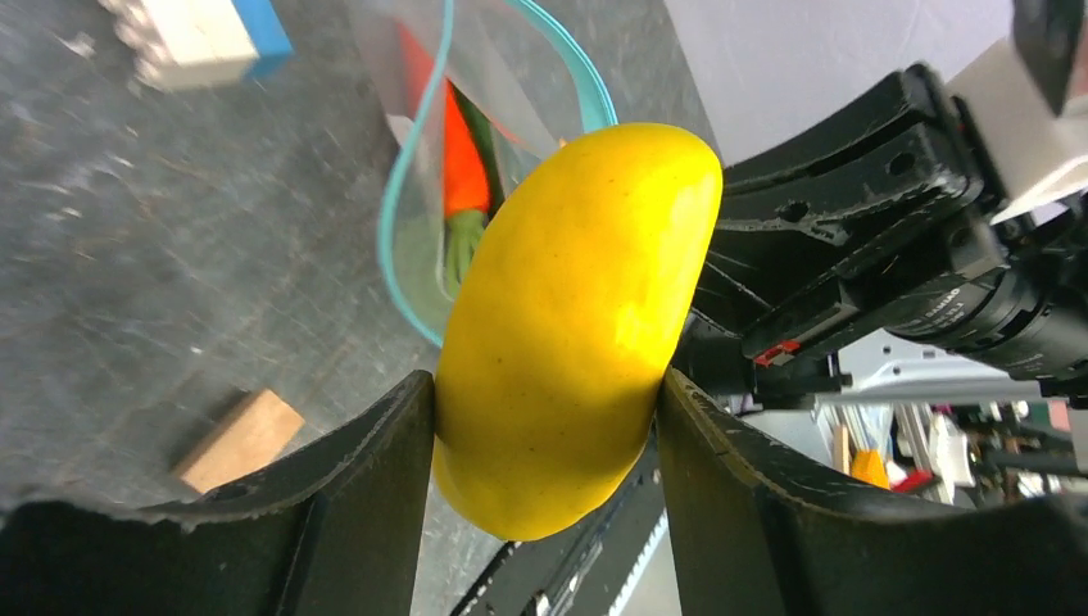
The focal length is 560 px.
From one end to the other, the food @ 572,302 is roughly 11.0 cm.
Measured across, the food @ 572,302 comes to 5.1 cm.
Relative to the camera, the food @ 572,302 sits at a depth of 11.9 cm.
